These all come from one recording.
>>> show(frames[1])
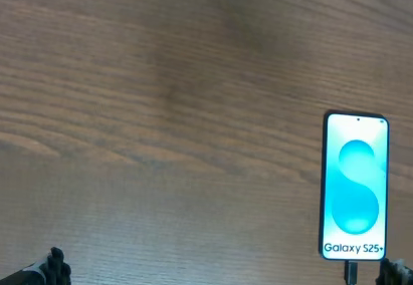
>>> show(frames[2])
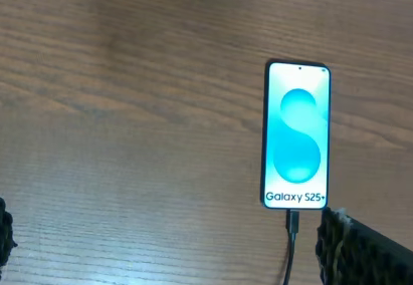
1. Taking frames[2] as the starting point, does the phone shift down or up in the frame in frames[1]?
down
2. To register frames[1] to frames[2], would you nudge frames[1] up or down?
up
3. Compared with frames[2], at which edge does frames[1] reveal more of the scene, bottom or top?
top
